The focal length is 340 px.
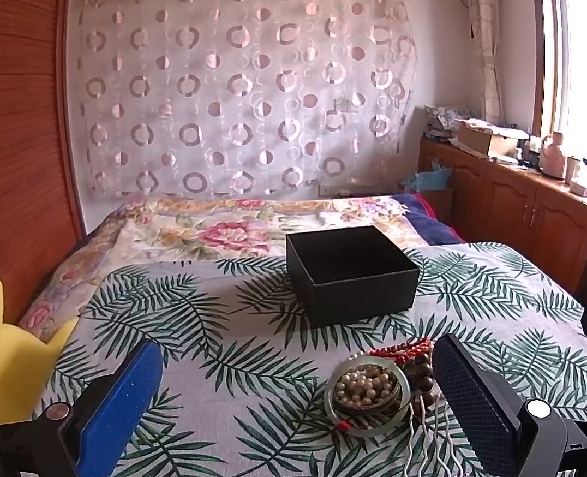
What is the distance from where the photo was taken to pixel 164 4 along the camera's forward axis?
1637 mm

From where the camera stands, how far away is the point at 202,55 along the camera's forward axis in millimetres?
1830

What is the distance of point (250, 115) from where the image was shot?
2.041 m

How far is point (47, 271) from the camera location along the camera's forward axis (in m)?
0.940

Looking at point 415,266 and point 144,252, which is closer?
point 415,266

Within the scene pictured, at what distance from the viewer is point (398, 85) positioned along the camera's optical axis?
2.067 meters

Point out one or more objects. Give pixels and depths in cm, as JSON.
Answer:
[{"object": "floral quilt", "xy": [216, 231], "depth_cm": 129.1}, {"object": "palm-leaf bedspread", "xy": [199, 424], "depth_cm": 24.1}]

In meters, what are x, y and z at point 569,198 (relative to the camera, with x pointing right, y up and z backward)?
(1.177, 0.177, -1.071)

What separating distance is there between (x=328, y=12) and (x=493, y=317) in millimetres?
2145

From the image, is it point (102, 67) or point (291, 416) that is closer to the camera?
point (291, 416)

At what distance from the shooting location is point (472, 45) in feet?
6.353

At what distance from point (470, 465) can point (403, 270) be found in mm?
241

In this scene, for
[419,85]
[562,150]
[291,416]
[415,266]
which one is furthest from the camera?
[419,85]

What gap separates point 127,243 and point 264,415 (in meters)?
1.001

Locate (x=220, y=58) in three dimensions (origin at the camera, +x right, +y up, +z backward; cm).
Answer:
(-45.8, 112.6, -185.6)

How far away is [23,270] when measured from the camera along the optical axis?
0.795m

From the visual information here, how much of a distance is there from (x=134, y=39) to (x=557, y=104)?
2.674m

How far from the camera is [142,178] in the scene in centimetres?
207.6
